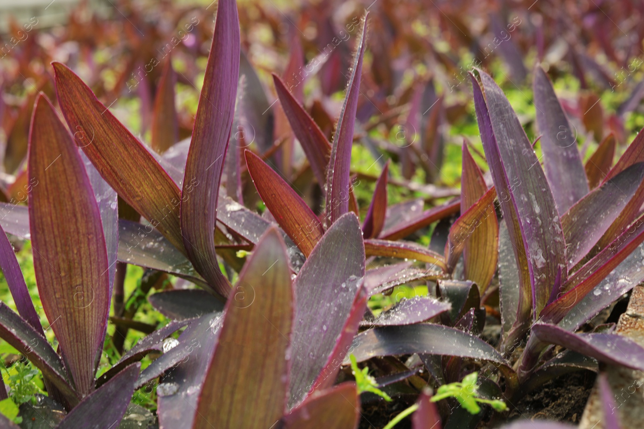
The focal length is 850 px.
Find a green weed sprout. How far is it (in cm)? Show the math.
Position in the image: (467, 395)
Opposite edges: (438, 387), (507, 406)
Span in pixels = sqrt((507 - 438)^2 + (406 - 387)^2) = 72 px
Physical span ≈ 2.6 cm
Distance from the camera = focal length * physical span / span in pixels = 850 * 2.6 / 72 = 30.7 cm
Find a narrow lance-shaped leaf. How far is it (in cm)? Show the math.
Position in the image: (67, 245)
Opposite edges: (41, 96), (90, 392)
Span in pixels = sqrt((90 - 41)^2 + (392 - 96)^2) = 300 px
Physical span ≈ 11.5 cm
Distance from the camera = focal length * physical span / span in pixels = 850 * 11.5 / 300 = 32.6 cm
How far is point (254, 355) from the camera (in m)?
0.29
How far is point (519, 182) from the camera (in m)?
0.35
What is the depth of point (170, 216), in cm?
37.0
